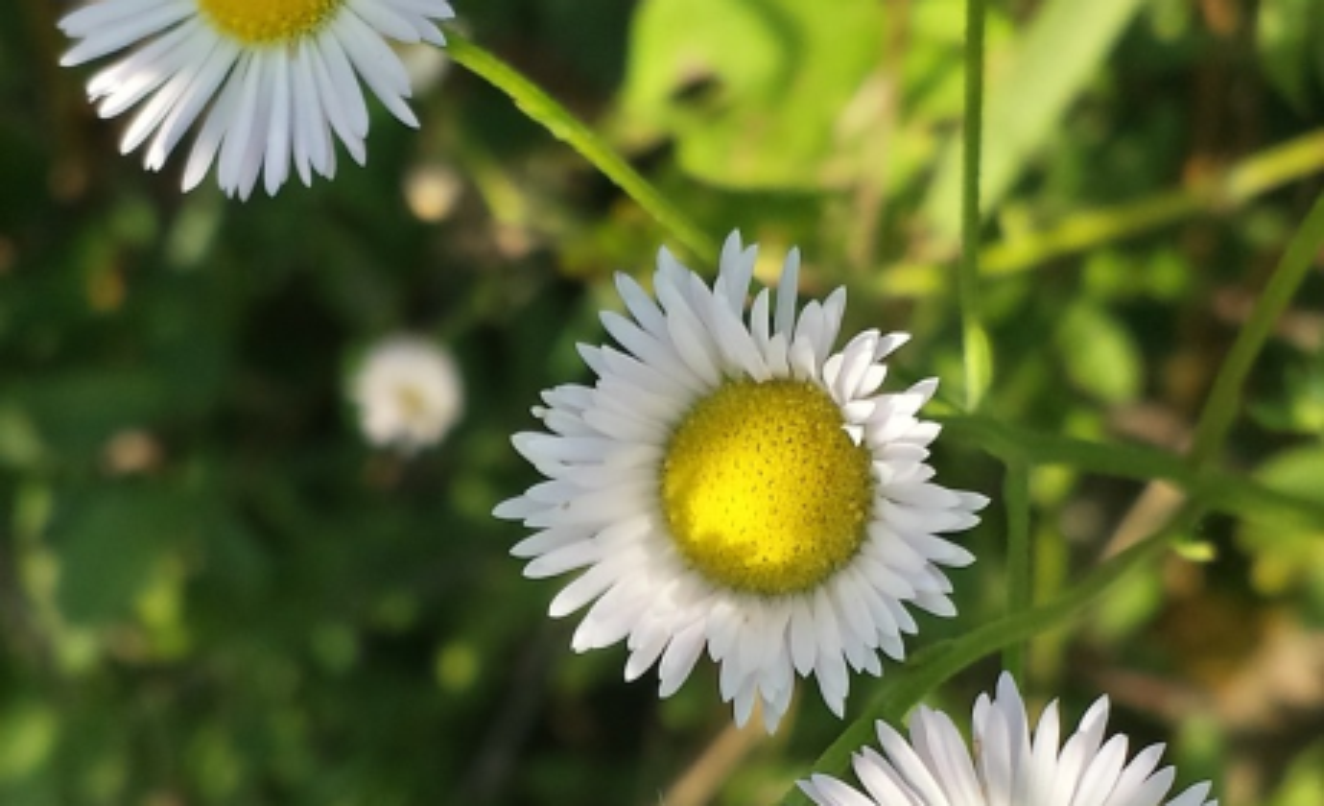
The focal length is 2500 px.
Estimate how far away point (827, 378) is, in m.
0.085
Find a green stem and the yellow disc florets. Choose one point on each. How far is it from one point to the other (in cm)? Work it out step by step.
Green stem: at (579, 142), depth ~ 8.6 cm
Yellow disc florets: at (767, 487), depth ~ 8.7 cm
Offset across the image ~ 1.4 cm
Depth offset = 8.7 - 8.6 = 0.1 cm
Distance = sqrt(offset across the image**2 + depth offset**2) = sqrt(1.4**2 + 0.1**2) = 1.4 cm
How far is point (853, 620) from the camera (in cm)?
8.7
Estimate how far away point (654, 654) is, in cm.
8.9
